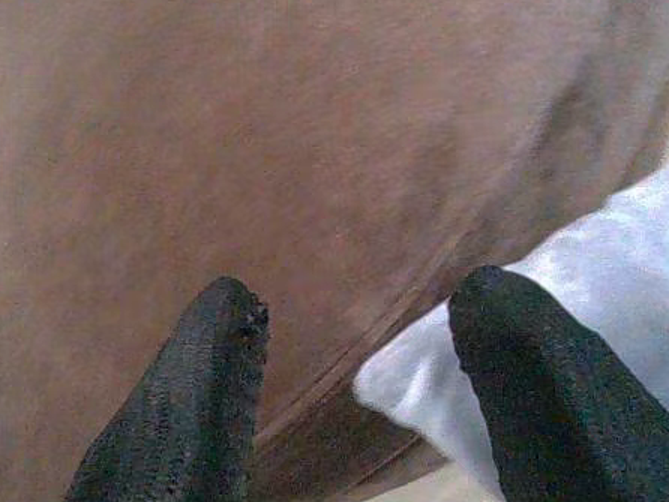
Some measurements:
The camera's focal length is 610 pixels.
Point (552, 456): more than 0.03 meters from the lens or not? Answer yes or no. yes
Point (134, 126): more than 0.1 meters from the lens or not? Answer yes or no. yes
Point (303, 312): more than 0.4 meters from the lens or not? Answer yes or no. no
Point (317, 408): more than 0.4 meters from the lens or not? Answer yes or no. no
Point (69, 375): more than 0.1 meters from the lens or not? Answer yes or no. yes
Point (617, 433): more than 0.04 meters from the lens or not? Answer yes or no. yes
